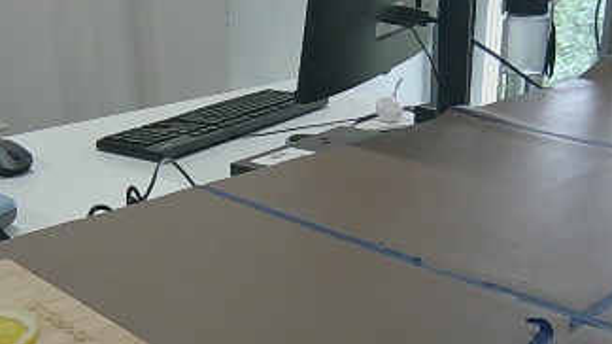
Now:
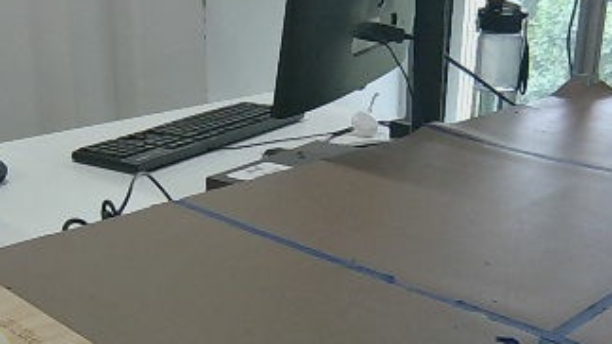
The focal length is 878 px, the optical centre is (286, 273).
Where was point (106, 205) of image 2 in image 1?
[131, 191]
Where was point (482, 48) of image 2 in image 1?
[508, 31]
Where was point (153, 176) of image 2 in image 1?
[178, 163]
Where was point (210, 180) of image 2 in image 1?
[235, 166]
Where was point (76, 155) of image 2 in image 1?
[100, 144]
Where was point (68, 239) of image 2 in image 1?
[94, 224]
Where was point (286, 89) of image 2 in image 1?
[309, 75]
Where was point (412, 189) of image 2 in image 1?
[439, 173]
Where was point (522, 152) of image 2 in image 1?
[550, 134]
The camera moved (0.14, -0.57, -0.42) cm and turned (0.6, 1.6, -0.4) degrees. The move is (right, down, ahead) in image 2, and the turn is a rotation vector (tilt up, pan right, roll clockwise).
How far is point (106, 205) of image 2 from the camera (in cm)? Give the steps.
In image 1: (131, 191)
Lens distortion: small
With the camera's turn undone = (131, 191) rotated by (-0.6, -1.6, 0.4) degrees = (106, 199)
Parallax in y = 199 − 205 = -6 px, too small to triangulate
Depth ≈ 91.8 cm
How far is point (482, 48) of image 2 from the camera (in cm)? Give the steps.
In image 1: (508, 31)
Lens distortion: small
With the camera's turn undone = (508, 31) rotated by (-0.6, -1.6, 0.4) degrees = (483, 44)
Parallax in y = 44 − 48 = -4 px, too small to triangulate
Depth ≈ 135.3 cm
